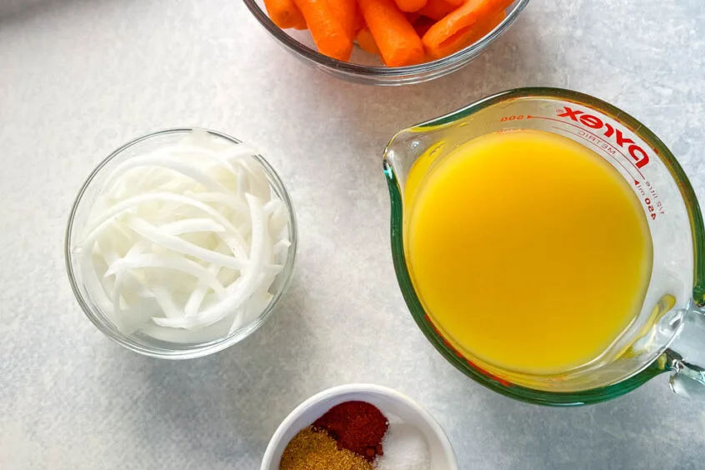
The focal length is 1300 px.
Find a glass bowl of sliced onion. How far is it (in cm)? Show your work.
Position in the image: (182, 242)
Edges: (92, 319), (271, 167)
Size in pixels = √((271 - 92)² + (319 - 167)²) = 235 px
Actual size ≈ 10.0 cm
Distance from the camera = focal length · actual size / size in pixels = 1300 · 10.0 / 235 = 55.3 cm
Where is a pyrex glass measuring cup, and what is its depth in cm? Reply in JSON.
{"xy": [673, 272], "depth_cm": 52.7}
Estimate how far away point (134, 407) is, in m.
0.587
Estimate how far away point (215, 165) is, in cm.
56.1
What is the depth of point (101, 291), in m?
0.556
